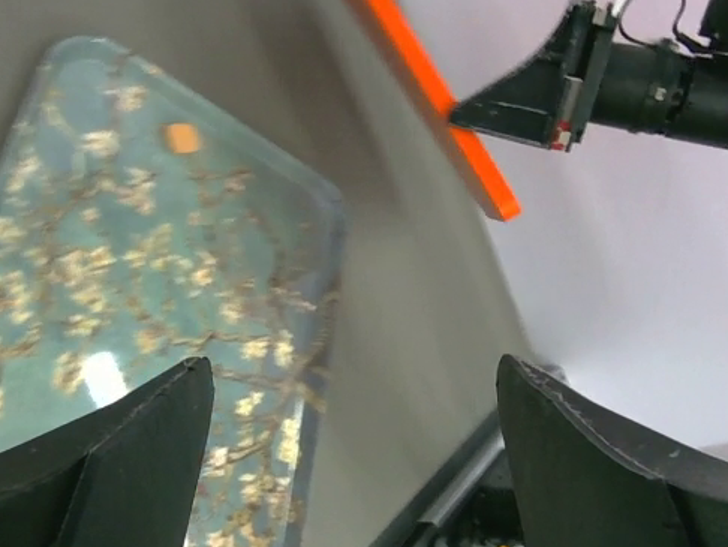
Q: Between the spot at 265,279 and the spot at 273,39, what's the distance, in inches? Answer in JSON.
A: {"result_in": 10.4}
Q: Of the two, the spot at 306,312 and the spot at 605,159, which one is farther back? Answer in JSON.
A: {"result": "spot at 605,159"}
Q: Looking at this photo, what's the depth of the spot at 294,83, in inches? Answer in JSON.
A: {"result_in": 24.7}
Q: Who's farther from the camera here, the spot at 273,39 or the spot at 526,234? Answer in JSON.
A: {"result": "spot at 526,234"}
